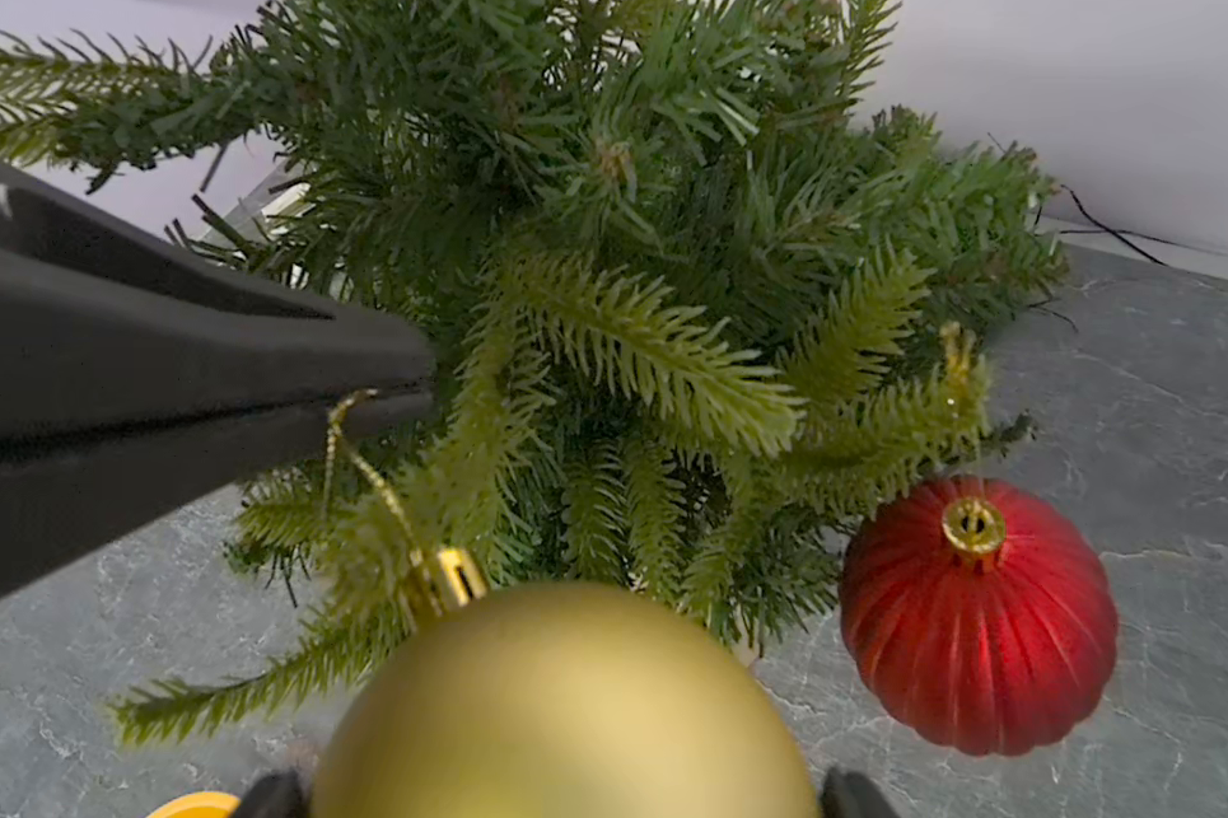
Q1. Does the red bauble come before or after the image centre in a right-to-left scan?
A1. Before.

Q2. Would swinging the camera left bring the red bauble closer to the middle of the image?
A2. No.

